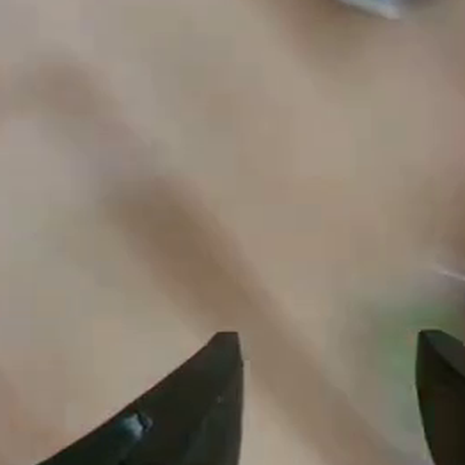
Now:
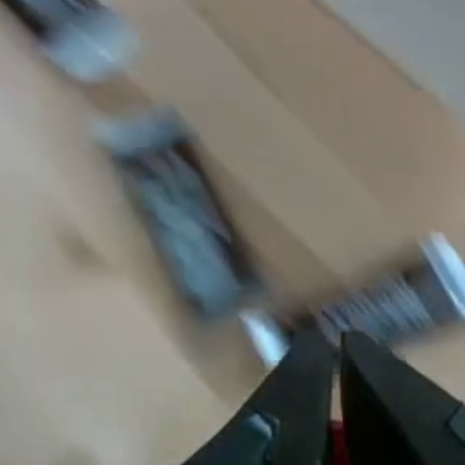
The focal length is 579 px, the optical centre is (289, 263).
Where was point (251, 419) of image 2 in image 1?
on the gripper
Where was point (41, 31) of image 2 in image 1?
out of view
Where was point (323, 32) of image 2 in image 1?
out of view
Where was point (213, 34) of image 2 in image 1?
out of view
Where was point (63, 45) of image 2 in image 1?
out of view
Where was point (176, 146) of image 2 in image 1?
out of view
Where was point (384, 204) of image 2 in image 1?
out of view
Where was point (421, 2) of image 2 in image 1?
out of view
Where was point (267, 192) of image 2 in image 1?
out of view
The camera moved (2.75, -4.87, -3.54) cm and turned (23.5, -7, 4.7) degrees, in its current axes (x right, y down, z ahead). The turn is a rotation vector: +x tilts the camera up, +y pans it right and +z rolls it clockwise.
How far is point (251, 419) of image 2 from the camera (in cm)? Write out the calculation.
Same point in image 1: it moves with the camera, so can't triangulate
Depth ≈ 7.1 cm
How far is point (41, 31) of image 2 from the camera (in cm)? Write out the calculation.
Same point in image 1: out of view, so can't triangulate
Depth ≈ 22.8 cm
